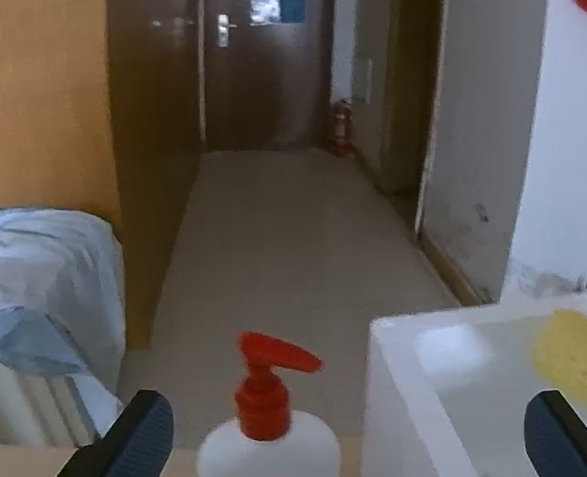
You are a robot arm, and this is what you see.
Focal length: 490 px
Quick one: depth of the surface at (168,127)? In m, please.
2.27 metres
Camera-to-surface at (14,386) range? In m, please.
1.08 metres
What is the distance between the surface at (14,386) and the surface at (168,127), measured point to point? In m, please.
1.51 metres
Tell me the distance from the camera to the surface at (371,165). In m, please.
3.20 metres
